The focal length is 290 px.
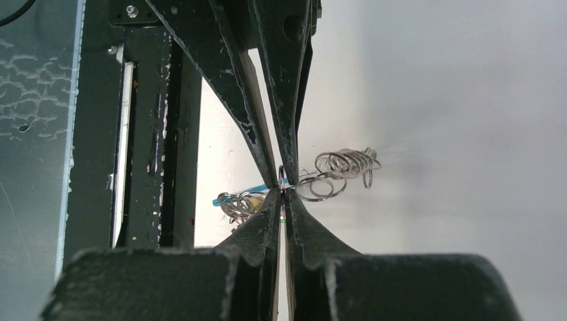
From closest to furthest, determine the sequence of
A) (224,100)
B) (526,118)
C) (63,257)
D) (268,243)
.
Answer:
(268,243) < (224,100) < (526,118) < (63,257)

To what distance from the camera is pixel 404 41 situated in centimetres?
32.6

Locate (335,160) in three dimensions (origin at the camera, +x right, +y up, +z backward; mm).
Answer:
(54, 0, -319)

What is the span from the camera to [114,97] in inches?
13.82

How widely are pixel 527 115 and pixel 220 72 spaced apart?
13.64 inches

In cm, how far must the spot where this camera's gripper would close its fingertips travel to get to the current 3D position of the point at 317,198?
17.8

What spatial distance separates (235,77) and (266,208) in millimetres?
52

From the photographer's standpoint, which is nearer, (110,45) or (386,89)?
(386,89)

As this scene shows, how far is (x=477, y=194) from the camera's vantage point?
1.001 feet

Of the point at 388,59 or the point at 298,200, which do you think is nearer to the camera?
the point at 298,200

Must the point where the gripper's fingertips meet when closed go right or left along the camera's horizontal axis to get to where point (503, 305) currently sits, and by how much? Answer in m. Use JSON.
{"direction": "right", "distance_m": 0.026}

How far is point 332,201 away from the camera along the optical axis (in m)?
0.32

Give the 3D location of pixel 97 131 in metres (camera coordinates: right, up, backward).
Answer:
(-0.232, 0.036, -0.350)

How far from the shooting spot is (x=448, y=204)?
307mm

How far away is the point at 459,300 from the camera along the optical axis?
0.03m

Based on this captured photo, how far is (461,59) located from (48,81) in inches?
19.64

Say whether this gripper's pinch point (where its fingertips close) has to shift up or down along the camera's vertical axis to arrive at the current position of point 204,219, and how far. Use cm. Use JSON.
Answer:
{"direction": "down", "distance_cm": 5.0}

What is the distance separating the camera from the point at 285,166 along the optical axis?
14.2cm

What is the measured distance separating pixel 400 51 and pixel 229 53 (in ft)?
0.92

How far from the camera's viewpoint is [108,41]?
0.36 meters

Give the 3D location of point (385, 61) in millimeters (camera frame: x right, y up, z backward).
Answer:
(113, 113, -326)

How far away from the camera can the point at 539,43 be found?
0.31 metres

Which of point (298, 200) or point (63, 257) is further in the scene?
point (63, 257)

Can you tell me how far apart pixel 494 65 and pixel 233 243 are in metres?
0.36

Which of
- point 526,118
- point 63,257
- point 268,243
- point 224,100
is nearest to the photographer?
point 268,243

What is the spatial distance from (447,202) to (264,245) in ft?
0.96

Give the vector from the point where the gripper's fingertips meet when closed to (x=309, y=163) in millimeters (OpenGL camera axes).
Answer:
(29, 14, -176)
